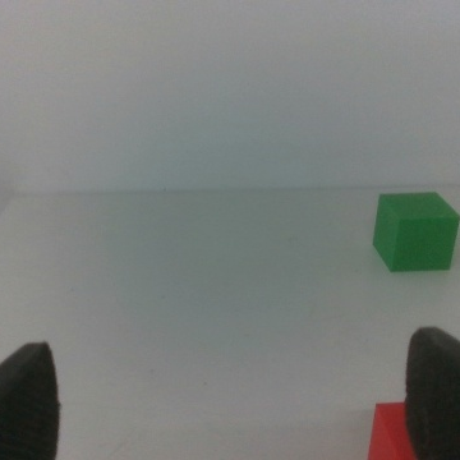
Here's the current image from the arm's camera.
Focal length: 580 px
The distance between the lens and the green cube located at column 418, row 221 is 46.9 cm.
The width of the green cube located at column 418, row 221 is 7.0 cm.
